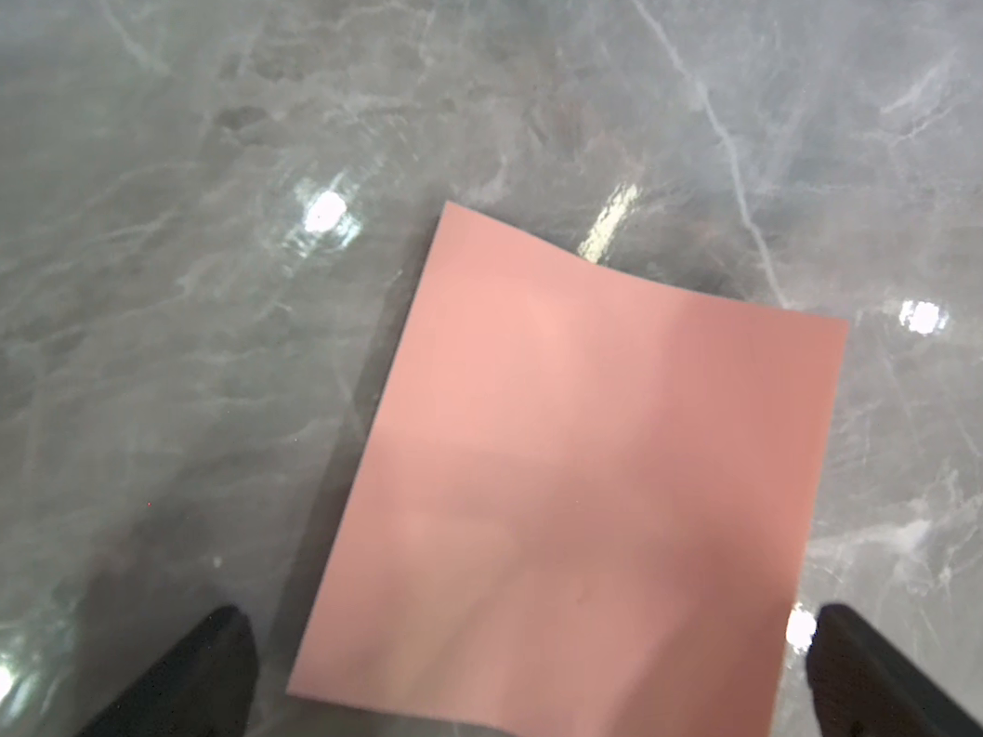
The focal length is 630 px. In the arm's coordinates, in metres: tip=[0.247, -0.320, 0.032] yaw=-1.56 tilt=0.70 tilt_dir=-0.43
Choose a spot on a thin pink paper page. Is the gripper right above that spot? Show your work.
Thin pink paper page: at (557, 592)
Spot straight below the gripper: (509, 609)
Gap right in the image ≈ 0.008 m
Gap up in the image ≈ 0.002 m
Image right, in the arm's axes = (cos(yaw), sin(yaw)) = (cos(-1.56), sin(-1.56)) = (0.011, -1.000)
Image up, in the arm's axes = (-sin(yaw), cos(yaw)) = (1.000, 0.011)
Move = gap right × image right + gap up × image up = 0.008 × (0.011, -1.000) + 0.002 × (1.000, 0.011) = (0.002, -0.008) m
New position = tip + move = (0.247, -0.320) + (0.002, -0.008) = (0.249, -0.328) m
Length of the move = √(0.002² + (-0.008)²) = 0.008 m
Lined up (within 0.02 m)? 0.008 < 0.02, so yes
